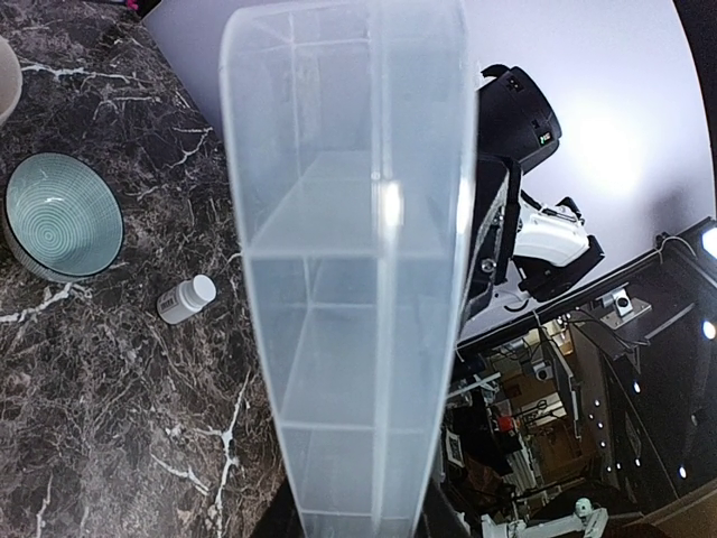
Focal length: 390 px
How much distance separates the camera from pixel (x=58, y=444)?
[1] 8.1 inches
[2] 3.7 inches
1
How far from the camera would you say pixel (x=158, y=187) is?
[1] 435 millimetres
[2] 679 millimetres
1
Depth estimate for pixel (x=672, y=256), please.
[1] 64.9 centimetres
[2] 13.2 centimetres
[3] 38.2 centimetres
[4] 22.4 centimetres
1
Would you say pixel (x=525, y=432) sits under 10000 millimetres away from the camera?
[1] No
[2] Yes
2
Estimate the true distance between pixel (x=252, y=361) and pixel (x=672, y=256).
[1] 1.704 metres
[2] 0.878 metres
2
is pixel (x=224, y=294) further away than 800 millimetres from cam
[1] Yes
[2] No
2
